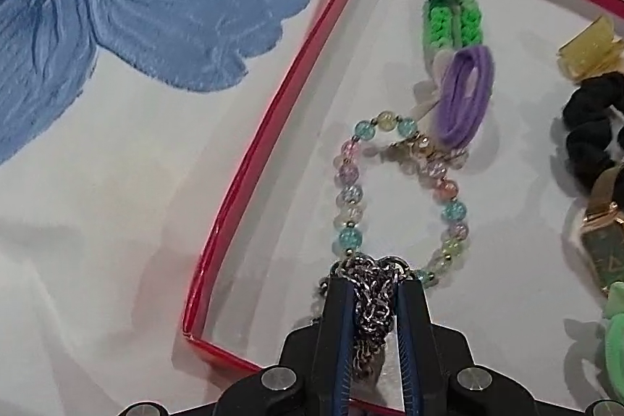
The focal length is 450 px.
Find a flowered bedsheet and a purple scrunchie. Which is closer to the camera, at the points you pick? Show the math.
Flowered bedsheet: pixel (58, 38), depth ≈ 15.6 cm
Purple scrunchie: pixel (460, 109), depth ≈ 18.4 cm
Compare the depths: 15.6 < 18.4
Closer: flowered bedsheet
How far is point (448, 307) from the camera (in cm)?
15.4
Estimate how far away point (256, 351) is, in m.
0.128
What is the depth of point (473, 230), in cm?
17.4
